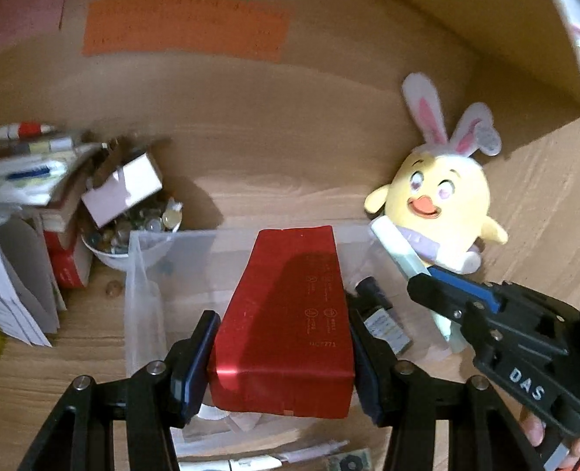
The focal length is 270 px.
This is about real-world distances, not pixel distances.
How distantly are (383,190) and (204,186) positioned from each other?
0.263 metres

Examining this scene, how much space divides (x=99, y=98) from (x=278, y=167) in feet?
0.748

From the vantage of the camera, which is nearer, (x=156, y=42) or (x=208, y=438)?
(x=208, y=438)

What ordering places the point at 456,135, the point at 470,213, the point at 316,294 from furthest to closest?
the point at 456,135
the point at 470,213
the point at 316,294

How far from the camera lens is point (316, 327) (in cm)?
10.0

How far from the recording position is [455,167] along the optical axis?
28.8cm

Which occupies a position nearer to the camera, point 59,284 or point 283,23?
point 59,284

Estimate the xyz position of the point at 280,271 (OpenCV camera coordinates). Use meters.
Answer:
(-0.005, 0.019, 0.140)

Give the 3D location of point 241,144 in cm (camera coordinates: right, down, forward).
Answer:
(-5.5, -10.5, 29.2)

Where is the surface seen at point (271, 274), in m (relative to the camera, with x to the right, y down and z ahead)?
(-0.010, 0.020, 0.138)

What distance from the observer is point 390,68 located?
0.282 meters

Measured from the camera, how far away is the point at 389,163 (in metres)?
0.389

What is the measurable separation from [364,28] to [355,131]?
141 mm

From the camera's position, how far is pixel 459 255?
0.935ft

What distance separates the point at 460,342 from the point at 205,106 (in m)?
0.304

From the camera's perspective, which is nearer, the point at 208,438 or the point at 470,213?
the point at 208,438

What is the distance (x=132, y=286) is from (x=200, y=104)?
0.194 metres

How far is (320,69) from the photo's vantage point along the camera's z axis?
0.262 meters

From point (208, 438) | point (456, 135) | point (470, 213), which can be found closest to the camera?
point (208, 438)

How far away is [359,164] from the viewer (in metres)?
0.370

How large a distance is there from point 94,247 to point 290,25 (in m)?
0.291

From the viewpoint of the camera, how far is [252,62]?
0.766 feet

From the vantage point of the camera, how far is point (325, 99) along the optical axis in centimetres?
28.9
